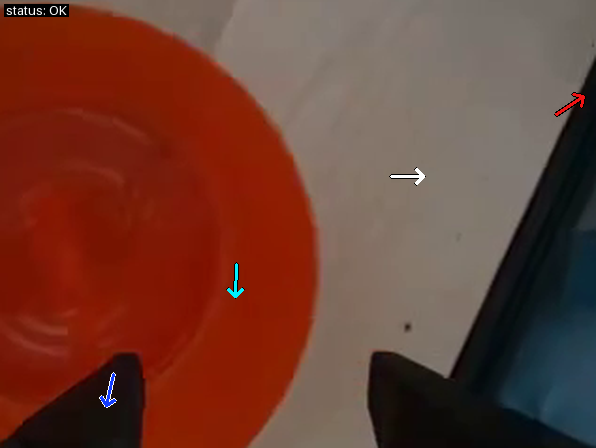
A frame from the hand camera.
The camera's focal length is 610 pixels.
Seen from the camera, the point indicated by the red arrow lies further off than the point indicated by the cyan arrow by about 6 cm.
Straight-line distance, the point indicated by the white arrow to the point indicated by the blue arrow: 16 cm.
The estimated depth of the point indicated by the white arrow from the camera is 21 cm.
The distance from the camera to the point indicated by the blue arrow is 8 cm.
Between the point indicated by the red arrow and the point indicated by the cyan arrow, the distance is 15 cm.
